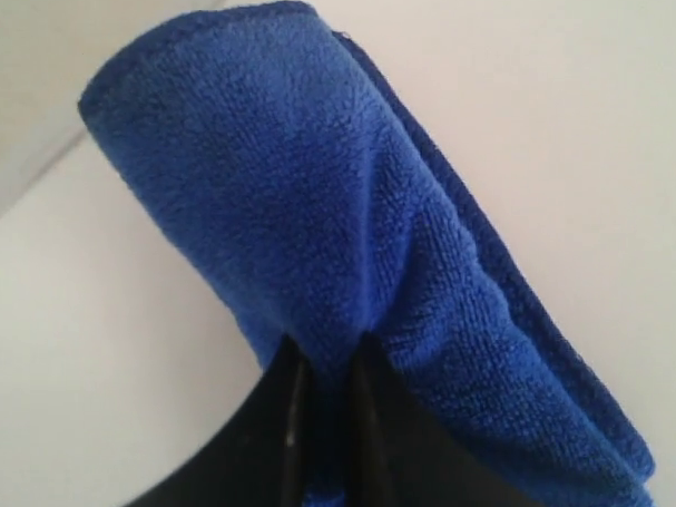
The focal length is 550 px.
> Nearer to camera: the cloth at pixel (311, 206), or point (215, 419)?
cloth at pixel (311, 206)
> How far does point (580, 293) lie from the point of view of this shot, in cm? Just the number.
15.6
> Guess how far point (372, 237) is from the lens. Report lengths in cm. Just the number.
11.2
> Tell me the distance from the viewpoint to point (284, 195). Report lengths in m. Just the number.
0.110
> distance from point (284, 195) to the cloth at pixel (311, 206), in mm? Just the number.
6
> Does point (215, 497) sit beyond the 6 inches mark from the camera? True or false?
false
